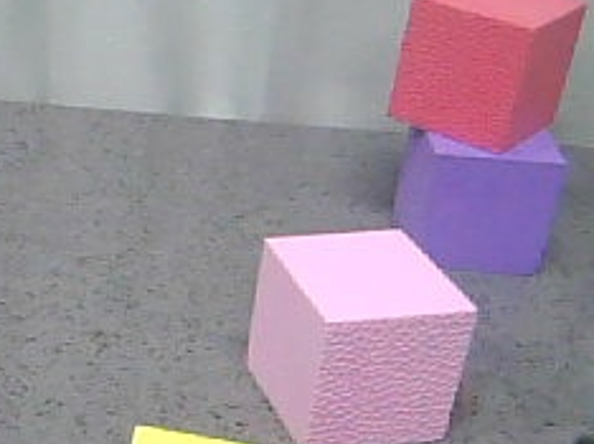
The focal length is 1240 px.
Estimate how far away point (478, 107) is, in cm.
57.1
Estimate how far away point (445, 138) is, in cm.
58.6
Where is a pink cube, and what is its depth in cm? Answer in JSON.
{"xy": [361, 326], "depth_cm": 44.2}
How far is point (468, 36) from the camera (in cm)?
56.1
